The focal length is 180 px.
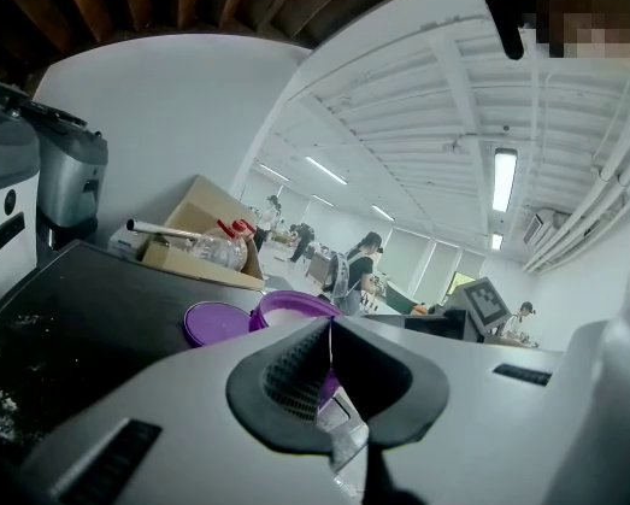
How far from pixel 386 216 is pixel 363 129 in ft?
8.480

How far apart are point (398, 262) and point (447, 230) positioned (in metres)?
1.459

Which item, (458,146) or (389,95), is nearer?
(458,146)

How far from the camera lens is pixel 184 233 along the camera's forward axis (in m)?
0.717

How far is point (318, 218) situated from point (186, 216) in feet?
13.197

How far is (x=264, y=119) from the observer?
1184 mm

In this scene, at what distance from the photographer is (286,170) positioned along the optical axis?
15.109 ft

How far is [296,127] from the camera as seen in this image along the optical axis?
270.8cm

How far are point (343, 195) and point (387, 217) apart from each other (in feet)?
4.088

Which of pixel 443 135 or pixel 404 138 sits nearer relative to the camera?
pixel 443 135

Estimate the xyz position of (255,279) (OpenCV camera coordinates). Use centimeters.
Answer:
(-27.4, 12.6, 83.8)

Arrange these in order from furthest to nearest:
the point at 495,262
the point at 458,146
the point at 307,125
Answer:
1. the point at 495,262
2. the point at 307,125
3. the point at 458,146

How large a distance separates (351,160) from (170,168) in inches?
116.94

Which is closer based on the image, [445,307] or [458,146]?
[445,307]

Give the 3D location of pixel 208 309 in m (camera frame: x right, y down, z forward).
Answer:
(-0.240, 0.133, 0.385)

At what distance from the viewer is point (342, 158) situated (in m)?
3.181

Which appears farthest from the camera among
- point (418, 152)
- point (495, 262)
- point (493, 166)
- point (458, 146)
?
point (495, 262)

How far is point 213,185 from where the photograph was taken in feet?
3.841

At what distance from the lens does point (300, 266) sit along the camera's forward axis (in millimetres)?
5150

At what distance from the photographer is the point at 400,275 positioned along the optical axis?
433.0cm

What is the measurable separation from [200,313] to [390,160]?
10.238 feet

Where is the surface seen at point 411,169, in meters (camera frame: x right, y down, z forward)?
(1.572, -1.336, 2.531)

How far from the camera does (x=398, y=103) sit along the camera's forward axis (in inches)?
53.26
